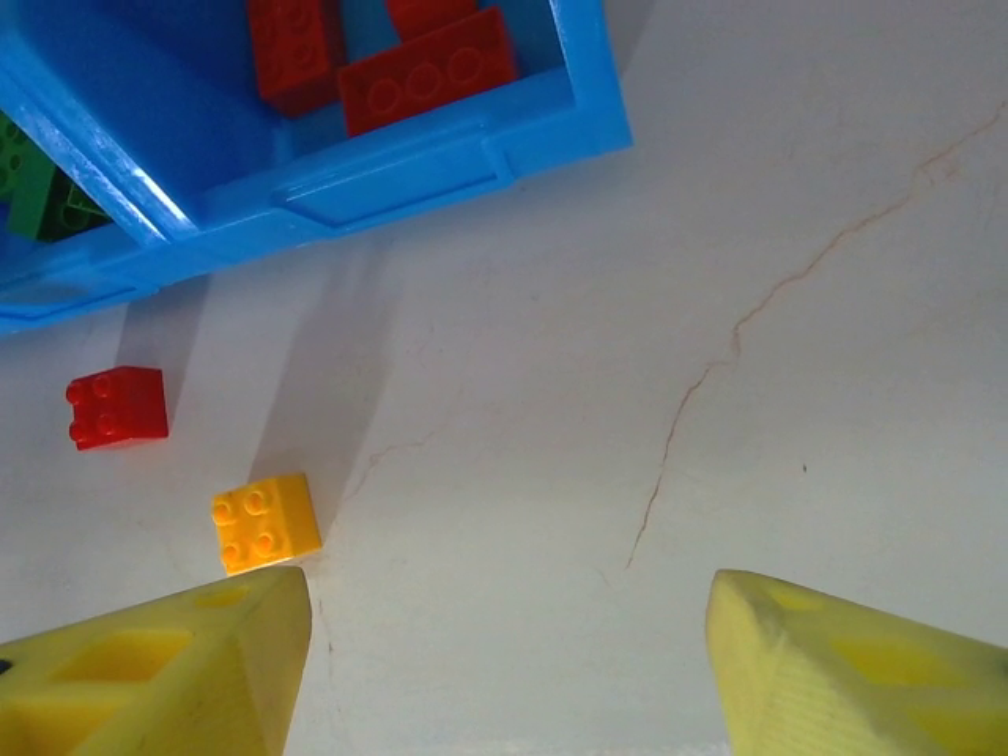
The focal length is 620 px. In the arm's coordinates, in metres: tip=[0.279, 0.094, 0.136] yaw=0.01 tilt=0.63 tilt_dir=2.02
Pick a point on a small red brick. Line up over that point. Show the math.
Small red brick: at (115, 408)
Going straight down, the gripper lands at: (614, 510)
Error right in the image: about -0.204 m
Error up in the image: about 0.034 m
Image right, in the arm's axes = (cos(yaw), sin(yaw)) = (cos(0.01), sin(0.01)) = (1.000, 0.010)
Image up, in the arm's axes = (-sin(yaw), cos(yaw)) = (-0.010, 1.000)
Move = error right * image right + error up * image up = -0.204 * (1.000, 0.010) + 0.034 * (-0.010, 1.000) = (-0.204, 0.032) m
New position = tip + move = (0.279, 0.094) + (-0.204, 0.032) = (0.075, 0.126) m
Length of the move = sqrt((-0.204)^2 + 0.032^2) = 0.206 m
Lined up before moving (within 0.02 m)? 0.206 >= 0.02, so no
